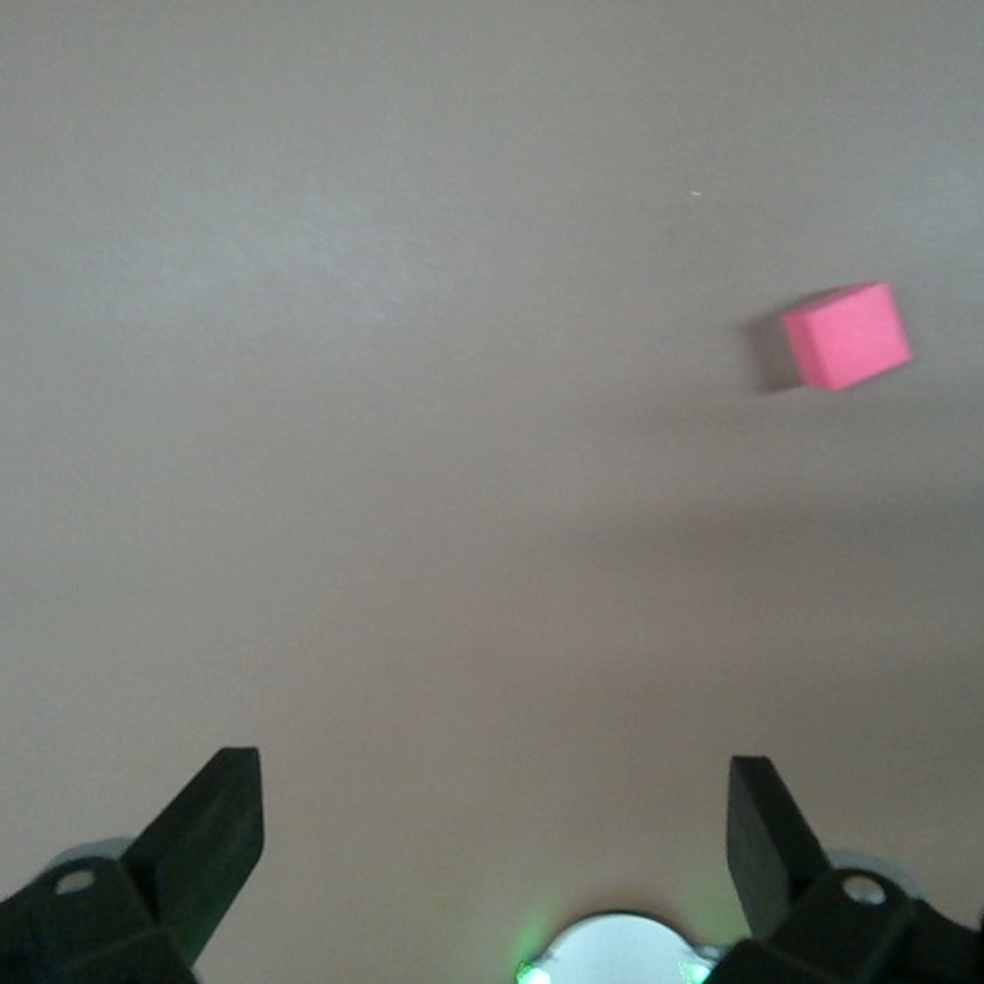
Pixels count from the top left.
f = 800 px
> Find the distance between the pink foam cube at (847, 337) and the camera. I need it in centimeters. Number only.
56.4
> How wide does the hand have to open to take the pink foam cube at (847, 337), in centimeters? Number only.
7.4
